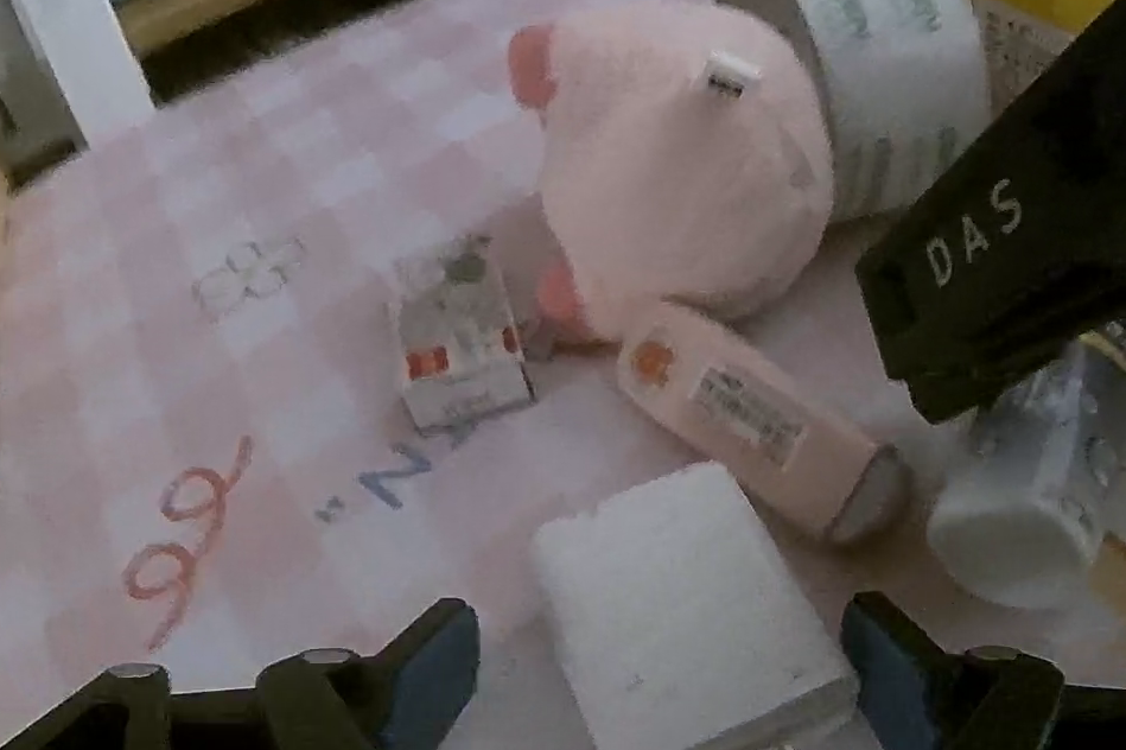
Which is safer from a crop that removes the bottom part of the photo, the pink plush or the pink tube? the pink plush
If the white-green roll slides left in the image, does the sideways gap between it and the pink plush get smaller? yes
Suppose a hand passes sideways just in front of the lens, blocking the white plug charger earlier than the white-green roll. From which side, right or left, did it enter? left
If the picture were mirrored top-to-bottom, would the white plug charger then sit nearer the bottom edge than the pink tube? no
